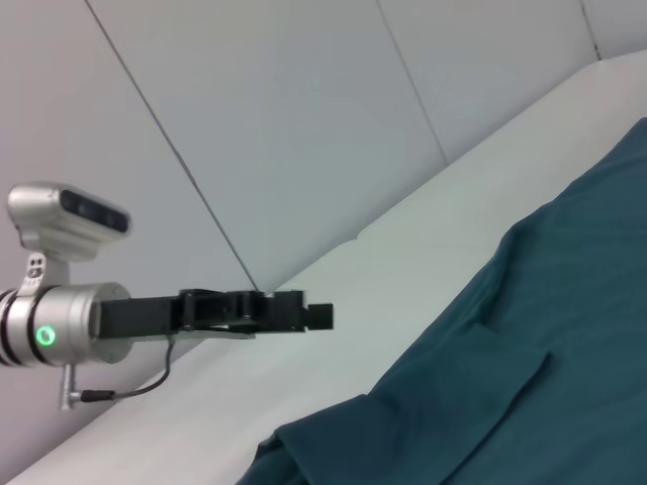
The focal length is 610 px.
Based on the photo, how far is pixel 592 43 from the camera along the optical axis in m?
1.120

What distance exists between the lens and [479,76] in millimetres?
1022

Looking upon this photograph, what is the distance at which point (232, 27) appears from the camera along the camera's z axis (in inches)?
32.42

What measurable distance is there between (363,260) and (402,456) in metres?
0.416

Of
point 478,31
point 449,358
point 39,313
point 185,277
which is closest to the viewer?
point 39,313

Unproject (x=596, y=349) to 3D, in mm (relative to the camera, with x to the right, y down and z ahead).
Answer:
(181, 70, 419)

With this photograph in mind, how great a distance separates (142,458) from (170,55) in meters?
0.489

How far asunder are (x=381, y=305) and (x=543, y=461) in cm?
31.7

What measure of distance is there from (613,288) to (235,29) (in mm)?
588

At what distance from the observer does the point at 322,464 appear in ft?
1.330

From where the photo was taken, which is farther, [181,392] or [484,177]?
[484,177]

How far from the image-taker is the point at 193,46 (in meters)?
0.804

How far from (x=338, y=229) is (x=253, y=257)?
141 mm

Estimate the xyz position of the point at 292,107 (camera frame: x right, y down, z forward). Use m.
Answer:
(-0.053, -0.198, 0.878)

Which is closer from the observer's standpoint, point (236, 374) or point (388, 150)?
point (236, 374)

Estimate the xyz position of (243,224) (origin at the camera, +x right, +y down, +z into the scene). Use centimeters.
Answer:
(-12.2, -2.9, 86.8)

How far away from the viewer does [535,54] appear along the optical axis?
1070 mm

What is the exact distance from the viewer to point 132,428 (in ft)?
2.264

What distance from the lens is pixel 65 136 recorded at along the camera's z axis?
0.746m

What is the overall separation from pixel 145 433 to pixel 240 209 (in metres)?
0.331

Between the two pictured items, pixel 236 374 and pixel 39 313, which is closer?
pixel 39 313

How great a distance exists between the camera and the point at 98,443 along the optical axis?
701 millimetres

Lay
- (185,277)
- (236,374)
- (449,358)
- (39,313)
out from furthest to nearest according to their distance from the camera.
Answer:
(185,277) → (236,374) → (449,358) → (39,313)
